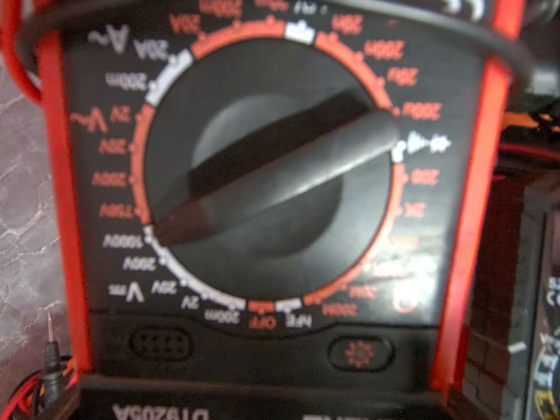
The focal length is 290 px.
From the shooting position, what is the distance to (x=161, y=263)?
53 millimetres

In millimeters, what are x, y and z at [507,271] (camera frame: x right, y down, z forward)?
(88, 22, 121)

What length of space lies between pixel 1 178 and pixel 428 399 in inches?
10.83

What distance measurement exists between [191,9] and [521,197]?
0.13 m

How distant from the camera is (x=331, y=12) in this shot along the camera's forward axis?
0.153 feet

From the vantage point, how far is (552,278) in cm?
11.2

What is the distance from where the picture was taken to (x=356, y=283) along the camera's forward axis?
56 millimetres

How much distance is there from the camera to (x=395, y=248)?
5.6cm

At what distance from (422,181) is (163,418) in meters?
0.07

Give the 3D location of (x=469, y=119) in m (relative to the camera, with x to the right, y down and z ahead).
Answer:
(0.032, -0.015, 0.052)

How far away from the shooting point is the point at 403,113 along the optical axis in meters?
0.05

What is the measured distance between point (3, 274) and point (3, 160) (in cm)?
7.8

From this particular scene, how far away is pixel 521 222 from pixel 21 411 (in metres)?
0.27

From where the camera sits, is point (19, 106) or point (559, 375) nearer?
point (559, 375)

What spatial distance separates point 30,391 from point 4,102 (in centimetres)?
18.6

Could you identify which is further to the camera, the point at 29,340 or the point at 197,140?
the point at 29,340

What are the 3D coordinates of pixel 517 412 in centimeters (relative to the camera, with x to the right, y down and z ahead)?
(8.4, 6.8, 11.2)

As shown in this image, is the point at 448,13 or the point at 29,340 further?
the point at 29,340

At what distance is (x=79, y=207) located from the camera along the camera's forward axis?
1.97 inches

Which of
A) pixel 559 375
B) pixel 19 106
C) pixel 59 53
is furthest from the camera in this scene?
pixel 19 106

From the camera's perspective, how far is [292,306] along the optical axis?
5.7 centimetres

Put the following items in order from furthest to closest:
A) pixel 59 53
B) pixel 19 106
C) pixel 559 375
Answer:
pixel 19 106 → pixel 559 375 → pixel 59 53

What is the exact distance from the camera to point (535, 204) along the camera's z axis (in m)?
0.12
